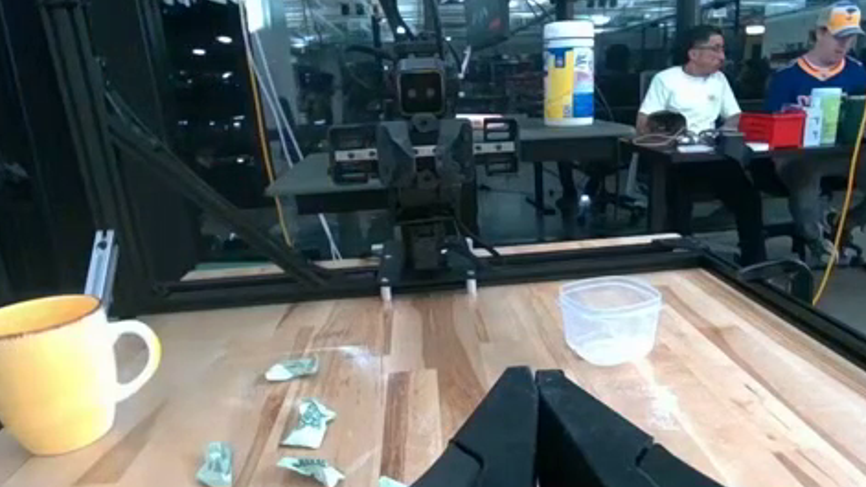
How far does the orange-yellow mug sit to either side of the jaws?
Answer:
324mm to the left.
Moving forward 100mm along where it's aimed, does the hand stay short of the orange-yellow mug?
Answer:
Yep.
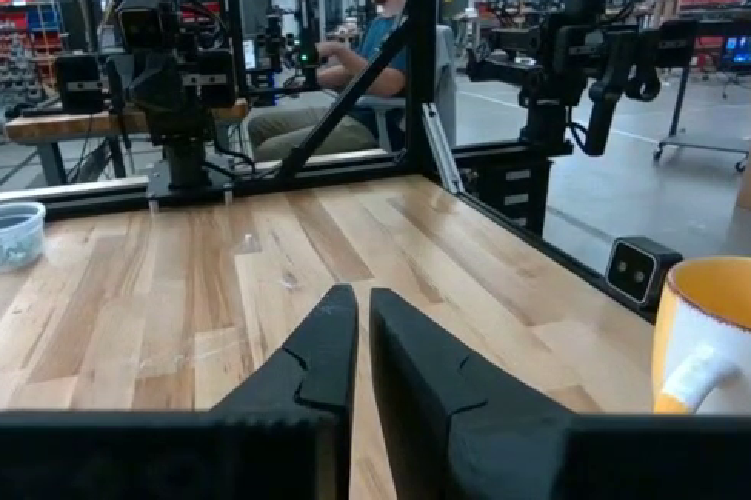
How far does the orange-yellow mug sit to either side of the jaws?
Answer:
175mm to the right.
Moving forward 180mm along where it's aimed, does the hand stay short of the orange-yellow mug?
Answer:
Nope.
